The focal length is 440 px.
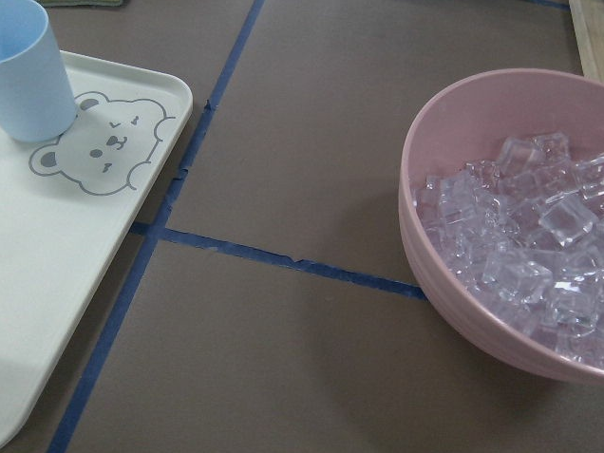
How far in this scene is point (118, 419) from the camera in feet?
0.831

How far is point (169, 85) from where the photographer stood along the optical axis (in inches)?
15.18

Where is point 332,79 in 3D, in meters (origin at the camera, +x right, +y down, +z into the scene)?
(0.029, -0.137, 0.413)

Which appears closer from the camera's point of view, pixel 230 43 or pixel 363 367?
pixel 363 367

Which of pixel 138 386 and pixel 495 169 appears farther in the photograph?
pixel 495 169

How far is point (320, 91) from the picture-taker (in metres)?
0.403

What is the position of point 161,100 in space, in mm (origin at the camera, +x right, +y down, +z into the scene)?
(-121, -109, 383)

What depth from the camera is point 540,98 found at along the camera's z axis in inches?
11.65

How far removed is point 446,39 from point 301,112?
0.189 m

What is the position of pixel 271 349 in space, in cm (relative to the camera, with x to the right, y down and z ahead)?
(-2.0, 7.8, 28.0)

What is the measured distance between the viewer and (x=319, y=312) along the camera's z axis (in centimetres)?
29.5

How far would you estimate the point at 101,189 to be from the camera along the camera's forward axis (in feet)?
1.086

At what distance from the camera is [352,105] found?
1.301 feet

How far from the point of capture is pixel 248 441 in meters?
0.252

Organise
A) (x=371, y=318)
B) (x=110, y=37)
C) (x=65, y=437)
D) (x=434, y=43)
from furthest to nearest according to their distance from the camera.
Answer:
1. (x=434, y=43)
2. (x=110, y=37)
3. (x=371, y=318)
4. (x=65, y=437)

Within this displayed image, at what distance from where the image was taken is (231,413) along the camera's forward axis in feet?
0.851

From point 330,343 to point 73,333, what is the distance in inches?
6.36

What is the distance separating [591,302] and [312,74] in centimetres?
29.2

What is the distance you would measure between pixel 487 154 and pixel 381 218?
0.292ft

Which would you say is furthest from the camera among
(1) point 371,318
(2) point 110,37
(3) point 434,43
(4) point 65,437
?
(3) point 434,43

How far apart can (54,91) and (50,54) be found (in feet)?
0.089

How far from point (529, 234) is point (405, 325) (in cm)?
9.8

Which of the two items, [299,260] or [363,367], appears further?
[299,260]
